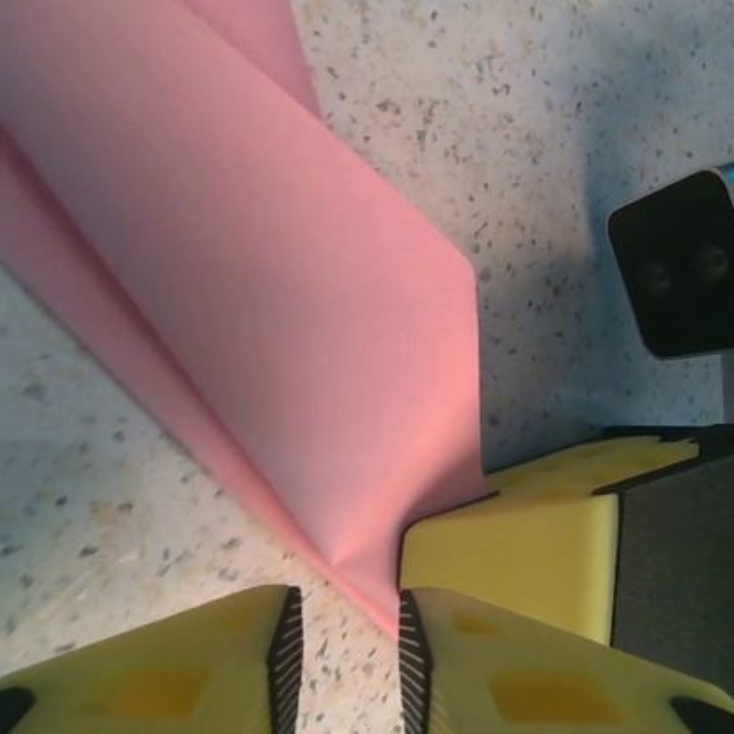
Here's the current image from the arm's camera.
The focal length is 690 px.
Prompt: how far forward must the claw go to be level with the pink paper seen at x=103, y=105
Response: In the pointing direction, the distance still to close between the jaws and the pink paper seen at x=103, y=105 is 4.2 centimeters.

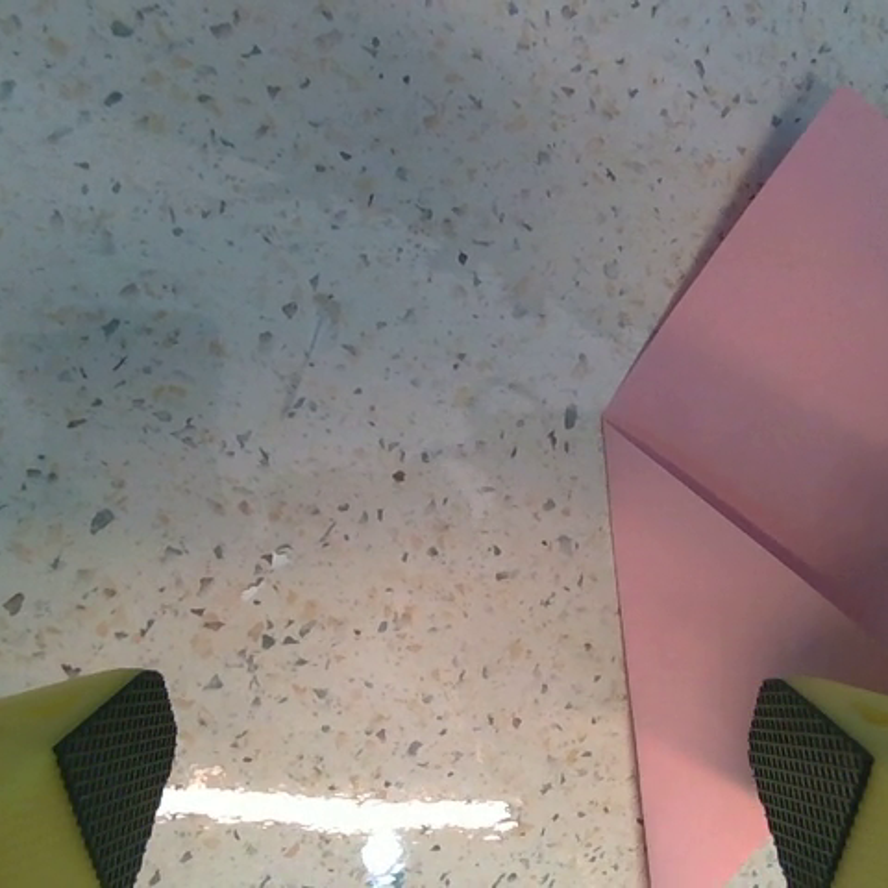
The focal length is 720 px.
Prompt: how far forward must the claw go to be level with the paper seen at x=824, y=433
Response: In the pointing direction, the distance still to close between the jaws and the paper seen at x=824, y=433 is 8.7 centimeters.

